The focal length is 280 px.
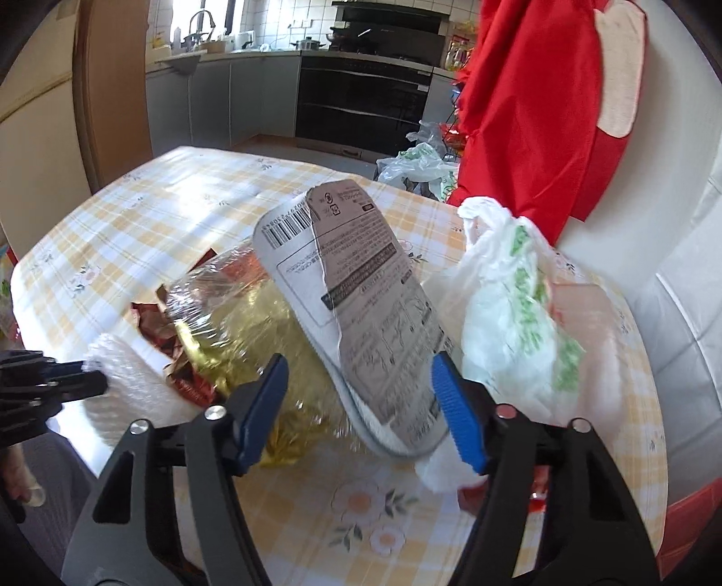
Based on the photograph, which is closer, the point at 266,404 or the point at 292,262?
the point at 266,404

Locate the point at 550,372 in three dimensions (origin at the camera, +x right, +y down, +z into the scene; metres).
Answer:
(0.094, 0.042, 0.111)

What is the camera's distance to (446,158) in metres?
1.067

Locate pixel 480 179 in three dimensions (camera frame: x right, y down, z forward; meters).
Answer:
(0.215, -0.198, 0.444)

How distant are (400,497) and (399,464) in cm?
2.8

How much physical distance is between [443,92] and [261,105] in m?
1.325

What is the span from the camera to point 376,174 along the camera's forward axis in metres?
1.188

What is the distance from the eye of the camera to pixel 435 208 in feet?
1.530

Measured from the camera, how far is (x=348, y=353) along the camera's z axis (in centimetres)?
13.4

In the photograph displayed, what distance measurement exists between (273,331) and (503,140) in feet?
1.446

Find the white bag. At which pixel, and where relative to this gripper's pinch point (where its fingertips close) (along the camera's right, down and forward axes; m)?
(510, 306), offset (0.093, -0.025, 0.030)

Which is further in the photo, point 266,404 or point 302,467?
point 302,467

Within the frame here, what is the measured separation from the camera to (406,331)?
6.75 inches

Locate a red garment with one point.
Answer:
[541,103]

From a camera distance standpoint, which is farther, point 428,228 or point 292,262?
point 428,228

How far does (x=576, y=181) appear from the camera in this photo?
0.329 meters

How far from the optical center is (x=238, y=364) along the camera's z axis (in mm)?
144

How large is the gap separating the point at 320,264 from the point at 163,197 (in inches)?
17.48

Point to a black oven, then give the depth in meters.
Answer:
[361, 103], 1.555 meters

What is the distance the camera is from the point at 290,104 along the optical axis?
1.642 m
